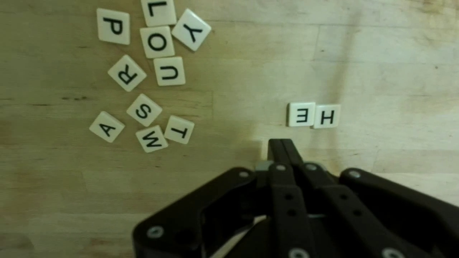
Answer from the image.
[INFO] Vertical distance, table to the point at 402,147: 0.0 in
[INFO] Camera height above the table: 7.1 in
